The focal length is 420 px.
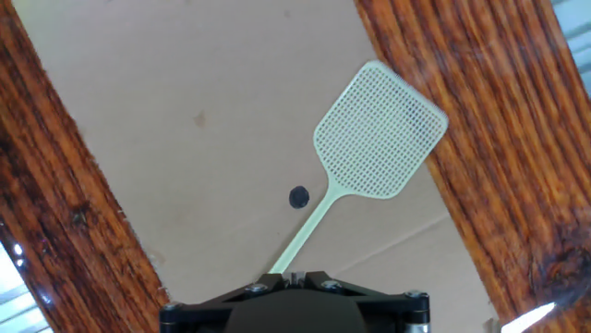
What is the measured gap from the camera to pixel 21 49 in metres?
0.379

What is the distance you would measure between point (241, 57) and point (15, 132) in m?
0.218

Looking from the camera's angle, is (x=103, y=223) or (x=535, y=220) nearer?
(x=103, y=223)

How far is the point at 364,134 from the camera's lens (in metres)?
0.415

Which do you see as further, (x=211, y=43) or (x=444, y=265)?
(x=444, y=265)

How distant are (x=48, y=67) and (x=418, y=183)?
14.53 inches

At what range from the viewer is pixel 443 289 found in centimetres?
42.8

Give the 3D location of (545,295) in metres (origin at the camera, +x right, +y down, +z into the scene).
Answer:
(0.262, 0.131, 0.446)

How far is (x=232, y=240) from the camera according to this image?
1.329 feet

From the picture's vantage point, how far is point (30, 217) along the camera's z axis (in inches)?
15.28

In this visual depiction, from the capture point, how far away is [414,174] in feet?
1.386

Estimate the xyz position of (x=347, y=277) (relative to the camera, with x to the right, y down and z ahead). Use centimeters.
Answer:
(4.9, 10.6, 41.8)

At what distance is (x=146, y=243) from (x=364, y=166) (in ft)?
0.732

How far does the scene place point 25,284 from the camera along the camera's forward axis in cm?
39.0

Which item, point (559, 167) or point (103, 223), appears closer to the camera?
point (103, 223)

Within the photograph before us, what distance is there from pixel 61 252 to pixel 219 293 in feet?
0.500

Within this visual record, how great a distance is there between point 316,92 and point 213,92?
0.324 ft

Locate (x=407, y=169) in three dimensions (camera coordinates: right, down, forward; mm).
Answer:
(110, -3, 421)

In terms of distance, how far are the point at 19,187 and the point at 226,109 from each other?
0.203 meters

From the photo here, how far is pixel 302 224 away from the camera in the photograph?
0.411 m

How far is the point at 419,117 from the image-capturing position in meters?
0.420
